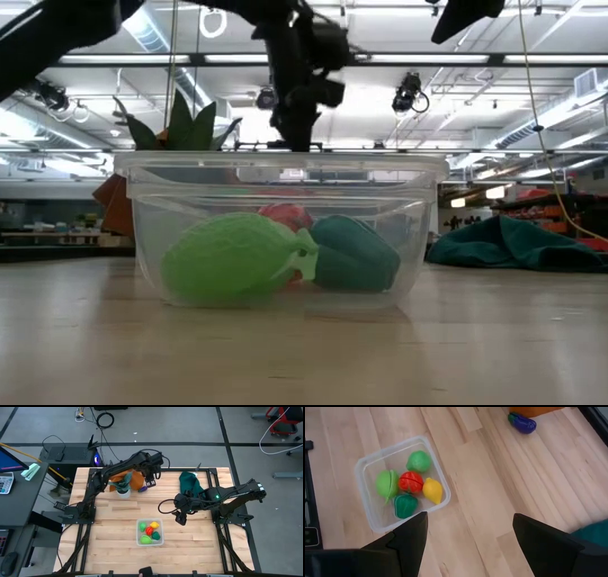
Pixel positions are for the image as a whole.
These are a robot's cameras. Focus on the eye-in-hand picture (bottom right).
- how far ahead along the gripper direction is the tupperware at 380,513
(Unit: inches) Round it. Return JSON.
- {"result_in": 9}
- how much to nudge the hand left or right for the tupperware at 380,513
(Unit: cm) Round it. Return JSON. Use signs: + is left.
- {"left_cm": 19}
